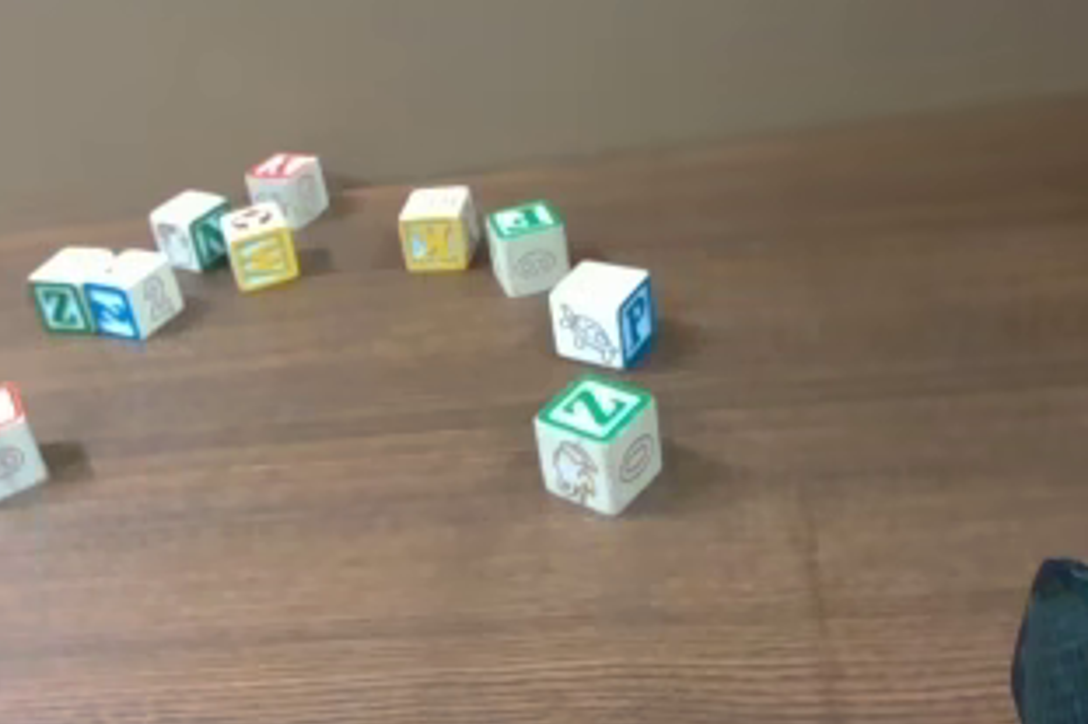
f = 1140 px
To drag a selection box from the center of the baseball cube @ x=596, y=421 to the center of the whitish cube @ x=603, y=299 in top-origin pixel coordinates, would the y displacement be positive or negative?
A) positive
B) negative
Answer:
B
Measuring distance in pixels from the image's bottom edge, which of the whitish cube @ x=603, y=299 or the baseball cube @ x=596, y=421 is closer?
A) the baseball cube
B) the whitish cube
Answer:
A
